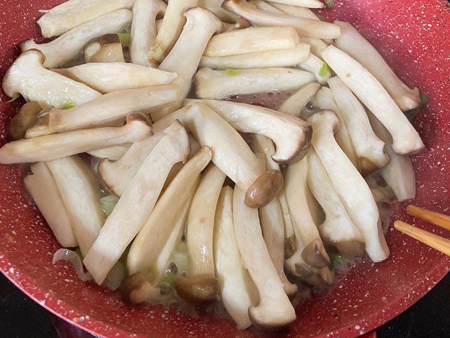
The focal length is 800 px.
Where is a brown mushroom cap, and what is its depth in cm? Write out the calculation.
Location: (197, 289)
Edge pixels: (175, 287), (219, 290)
Span in the image = sqrt((219 - 175)**2 + (290 - 287)**2) = 44 px
Real span ~ 2.4 cm
Depth = focal length * real span / span in the image = 800 * 2.4 / 44 = 43.6 cm
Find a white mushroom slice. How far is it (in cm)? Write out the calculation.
Location: (136, 202)
Edge pixels: (92, 275), (183, 128)
Span in the image = sqrt((183 - 92)**2 + (275 - 128)**2) = 173 px
Real span ~ 9.8 cm
Depth = focal length * real span / span in the image = 800 * 9.8 / 173 = 45.3 cm
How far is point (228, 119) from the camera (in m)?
0.506
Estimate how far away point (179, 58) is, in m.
0.526
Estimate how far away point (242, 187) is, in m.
0.474
